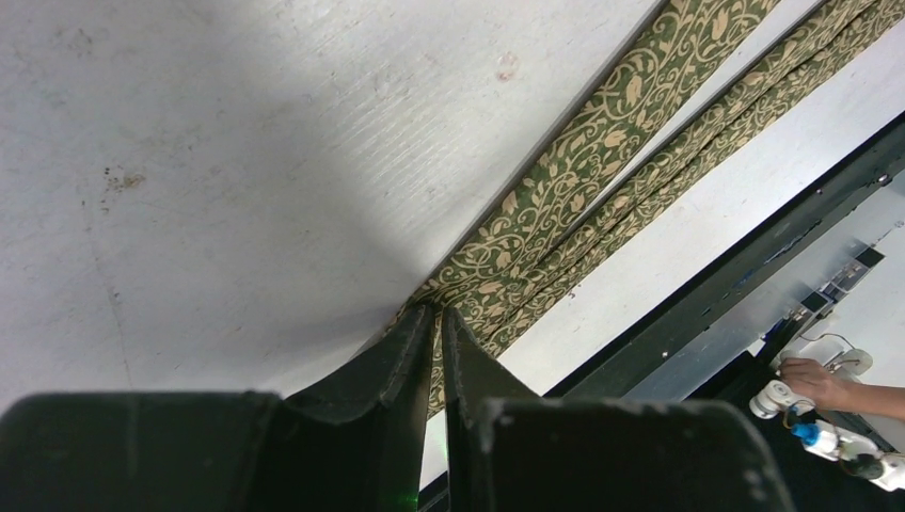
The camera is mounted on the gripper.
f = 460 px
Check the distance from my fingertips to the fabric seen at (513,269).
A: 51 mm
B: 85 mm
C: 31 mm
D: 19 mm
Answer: C
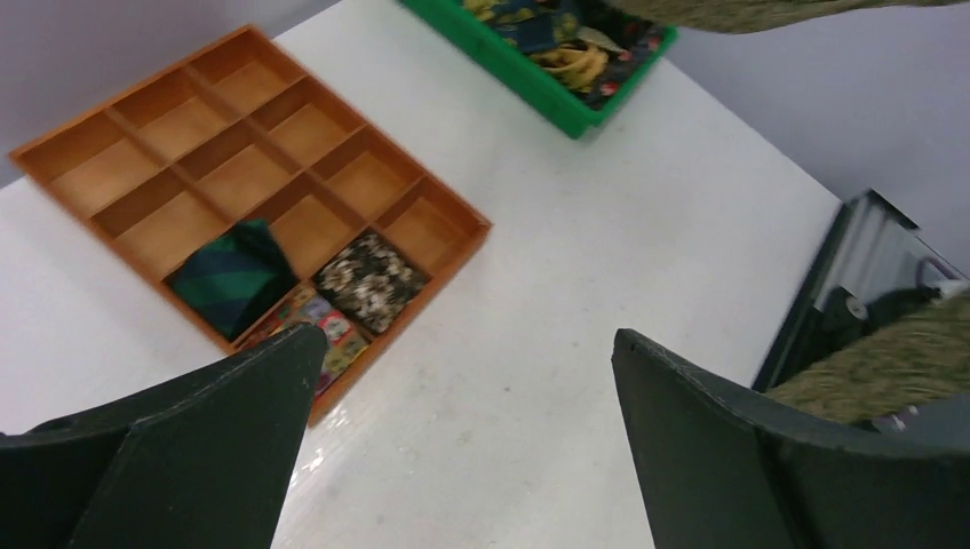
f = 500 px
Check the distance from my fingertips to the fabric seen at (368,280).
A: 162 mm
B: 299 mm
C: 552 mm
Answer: B
